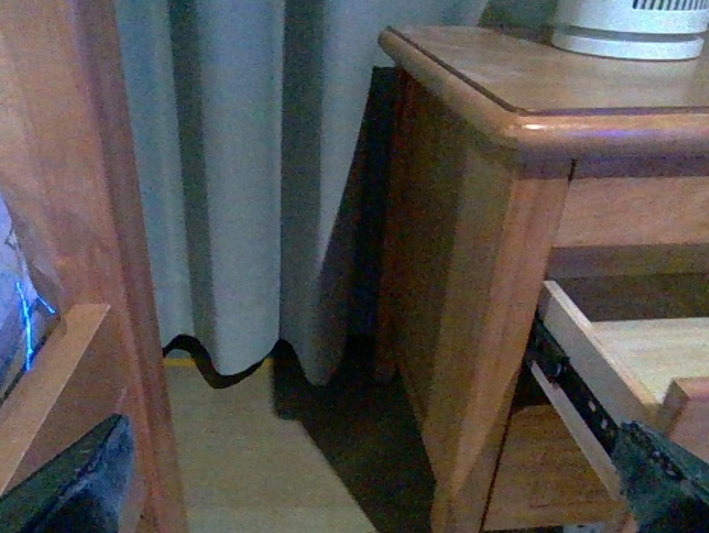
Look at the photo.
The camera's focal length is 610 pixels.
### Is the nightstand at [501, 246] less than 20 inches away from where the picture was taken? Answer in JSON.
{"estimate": true}

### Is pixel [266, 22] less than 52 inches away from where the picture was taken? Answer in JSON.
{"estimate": true}

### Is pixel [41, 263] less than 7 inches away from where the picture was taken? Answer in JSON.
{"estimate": false}

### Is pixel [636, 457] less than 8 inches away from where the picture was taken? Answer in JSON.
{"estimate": true}

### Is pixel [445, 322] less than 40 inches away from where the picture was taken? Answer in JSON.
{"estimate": true}

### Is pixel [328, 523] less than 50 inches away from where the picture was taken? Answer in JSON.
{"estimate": true}

